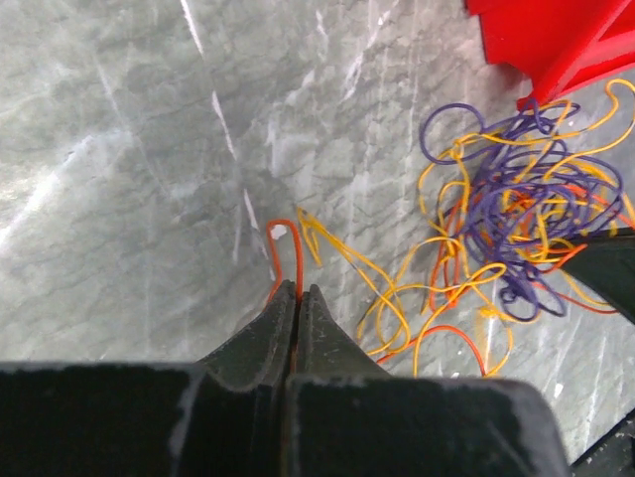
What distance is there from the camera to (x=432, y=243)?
22.6cm

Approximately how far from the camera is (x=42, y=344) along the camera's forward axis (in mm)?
151

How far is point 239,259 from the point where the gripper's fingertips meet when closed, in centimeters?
4.2

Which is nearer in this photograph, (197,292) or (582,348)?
(197,292)

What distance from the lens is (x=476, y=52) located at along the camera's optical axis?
22.1 centimetres

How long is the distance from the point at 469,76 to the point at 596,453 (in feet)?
1.03

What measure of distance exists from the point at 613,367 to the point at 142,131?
36.8 cm

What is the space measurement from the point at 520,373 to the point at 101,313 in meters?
0.25

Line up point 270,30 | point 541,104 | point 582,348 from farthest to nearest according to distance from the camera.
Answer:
point 582,348, point 541,104, point 270,30

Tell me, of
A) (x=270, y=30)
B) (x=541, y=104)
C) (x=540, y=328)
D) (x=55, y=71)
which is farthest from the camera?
(x=540, y=328)

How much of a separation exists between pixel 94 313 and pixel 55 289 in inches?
0.62

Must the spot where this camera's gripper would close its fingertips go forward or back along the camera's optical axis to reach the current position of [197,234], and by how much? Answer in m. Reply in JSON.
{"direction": "forward", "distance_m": 0.021}

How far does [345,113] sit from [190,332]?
115 mm

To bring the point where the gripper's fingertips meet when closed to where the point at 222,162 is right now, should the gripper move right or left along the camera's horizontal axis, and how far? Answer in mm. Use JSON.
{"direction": "left", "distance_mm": 33}

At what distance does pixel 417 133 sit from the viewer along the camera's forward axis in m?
0.21

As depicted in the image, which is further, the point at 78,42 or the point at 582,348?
the point at 582,348

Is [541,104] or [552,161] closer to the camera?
[541,104]

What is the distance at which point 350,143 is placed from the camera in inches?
7.68

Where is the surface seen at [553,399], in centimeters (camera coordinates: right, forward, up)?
(16.6, 29.8, -11.4)

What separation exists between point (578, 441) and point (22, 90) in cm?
40.2

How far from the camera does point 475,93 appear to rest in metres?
0.22

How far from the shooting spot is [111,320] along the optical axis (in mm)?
161

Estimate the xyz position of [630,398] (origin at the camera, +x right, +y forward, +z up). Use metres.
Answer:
(0.259, 0.348, -0.133)

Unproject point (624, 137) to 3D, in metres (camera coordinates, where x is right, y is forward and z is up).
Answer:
(0.212, 0.291, 0.069)

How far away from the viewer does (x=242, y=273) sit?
0.594 feet

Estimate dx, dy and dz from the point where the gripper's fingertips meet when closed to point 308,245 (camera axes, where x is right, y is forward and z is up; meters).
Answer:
(0.001, 0.044, 0.015)

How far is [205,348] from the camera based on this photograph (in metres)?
0.18
